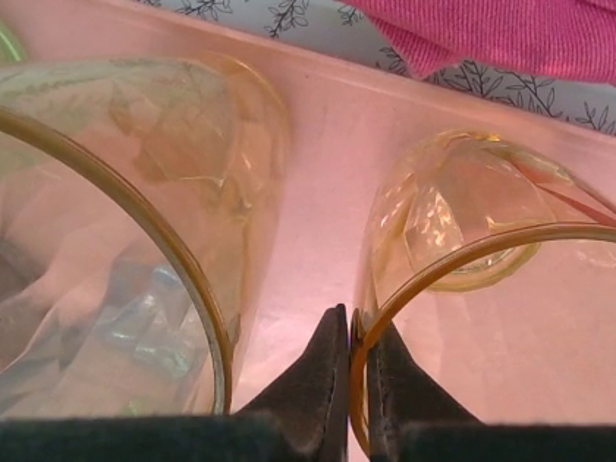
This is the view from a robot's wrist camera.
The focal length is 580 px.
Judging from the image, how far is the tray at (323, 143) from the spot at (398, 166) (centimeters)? 2.9 cm
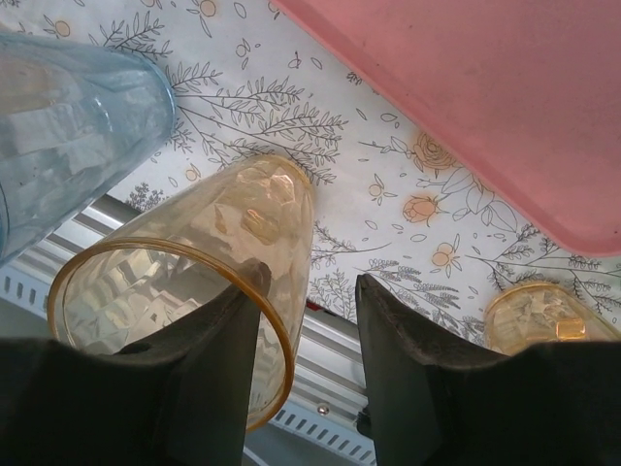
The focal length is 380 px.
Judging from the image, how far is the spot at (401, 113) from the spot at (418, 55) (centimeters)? 3.0 cm
